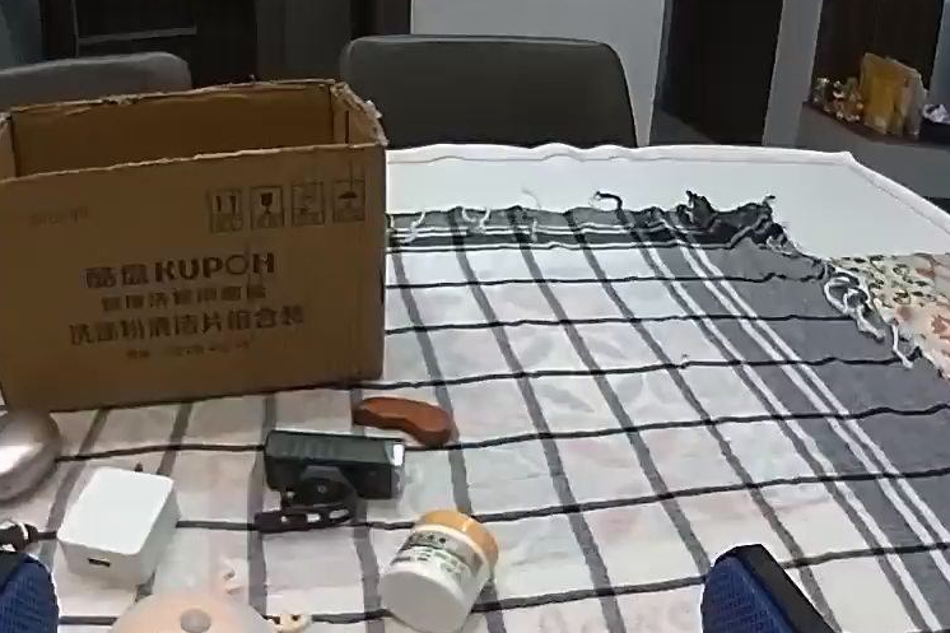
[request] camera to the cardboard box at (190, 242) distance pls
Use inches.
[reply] about 15.7 inches
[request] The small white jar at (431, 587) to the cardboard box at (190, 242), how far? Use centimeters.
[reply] about 21.3 centimeters
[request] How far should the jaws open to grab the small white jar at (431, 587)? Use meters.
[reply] about 0.037 meters
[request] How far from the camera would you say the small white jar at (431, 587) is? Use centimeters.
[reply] about 30.2 centimeters
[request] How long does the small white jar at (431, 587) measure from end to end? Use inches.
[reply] about 2.1 inches
